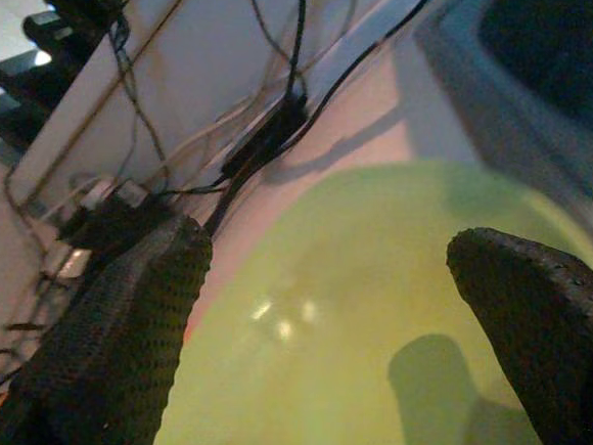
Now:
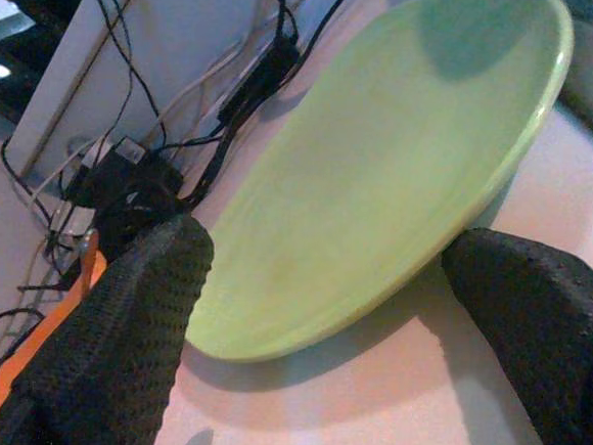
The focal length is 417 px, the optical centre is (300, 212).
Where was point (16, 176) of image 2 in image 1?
[18, 207]
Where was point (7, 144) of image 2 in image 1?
[11, 175]
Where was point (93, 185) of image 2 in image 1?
[92, 227]
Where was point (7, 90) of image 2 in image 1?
[17, 122]
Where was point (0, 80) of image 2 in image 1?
[11, 111]
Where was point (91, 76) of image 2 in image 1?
[100, 117]
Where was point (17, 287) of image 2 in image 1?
[2, 326]
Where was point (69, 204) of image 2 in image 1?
[64, 243]
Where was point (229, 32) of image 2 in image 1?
[239, 86]
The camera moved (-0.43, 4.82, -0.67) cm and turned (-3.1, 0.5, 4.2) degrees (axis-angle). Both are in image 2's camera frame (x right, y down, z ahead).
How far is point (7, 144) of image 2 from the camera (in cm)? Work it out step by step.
Match in image 1: (11, 175)
Lens distortion: small
Corrected for the turn = (11, 175) rotated by (3.1, -0.5, -4.2) degrees = (1, 174)
Disparity in y = 174 - 144 = 30 px
Pixels from centre = 174 - 212 = -38 px
Depth = (focal length * move down - pixels from centre * move ahead) / disparity = (417 * 4.82 - (-38) * (-0.67)) / 30 = (2009.94 - 25.46) / 30 = 1984.48 / 30 = 66.1 cm
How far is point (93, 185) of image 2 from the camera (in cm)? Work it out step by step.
Match in image 1: (92, 227)
Lens distortion: small
Corrected for the turn = (92, 227) rotated by (3.1, -0.5, -4.2) degrees = (89, 220)
Disparity in y = 220 - 185 = 35 px
Pixels from centre = 220 - 212 = 8 px
Depth = (focal length * move down - pixels from centre * move ahead) / disparity = (417 * 4.82 - 8 * (-0.67)) / 35 = (2009.94 - (-5.36)) / 35 = 2015.3 / 35 = 57.6 cm
